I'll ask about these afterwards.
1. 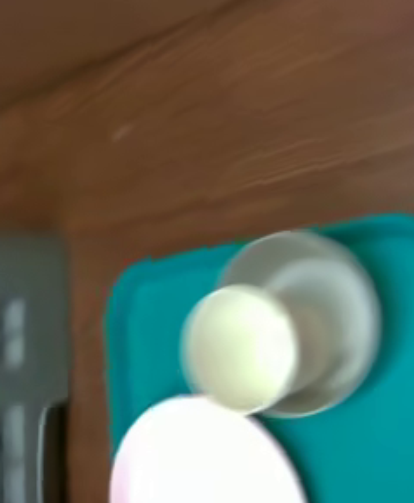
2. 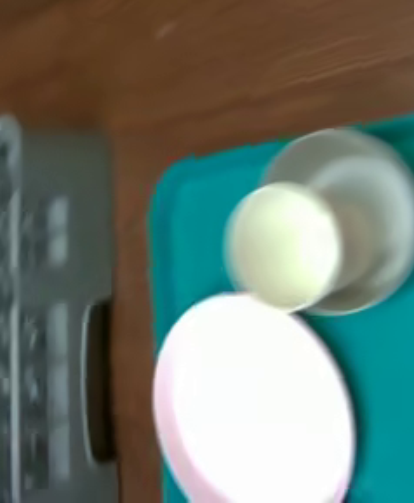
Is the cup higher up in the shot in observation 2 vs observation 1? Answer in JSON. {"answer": "yes"}
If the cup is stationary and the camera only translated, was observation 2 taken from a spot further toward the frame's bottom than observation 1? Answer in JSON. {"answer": "yes"}
